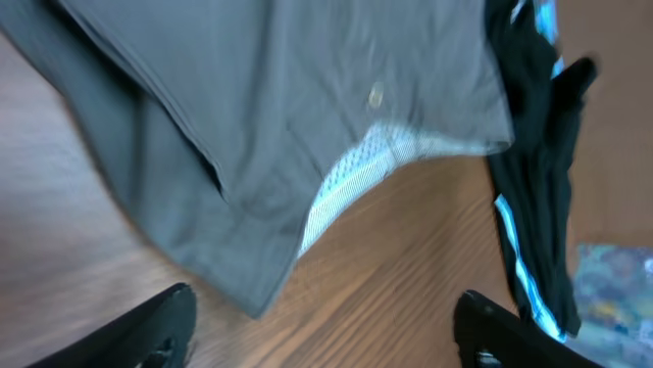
Question: For this image, determine the depth of the point at (478,24). [centimetres] Roughly is fine. Reply in plain English.
Answer: The point at (478,24) has a depth from the camera of 44 centimetres.

Question: Is the point at (451,339) more remote from the camera than the point at (614,110)? (Y/N)
Answer: N

Question: Of the two, the point at (17,280) and the point at (214,55), which is closest to the camera? Reply in plain English.
Answer: The point at (17,280) and the point at (214,55) differ in depth, and the closer of them is the point at (17,280).

Question: At what distance from the camera does the point at (168,262) appear? [centimetres] Roughly is fine. Reply in plain English.
Answer: In this image, the depth of the point at (168,262) is roughly 17 centimetres.

Question: What distance is the point at (596,265) from the camera at? [centimetres] Roughly is fine. Reply in plain English.
Answer: Looking through the camera, the point at (596,265) is about 69 centimetres away.

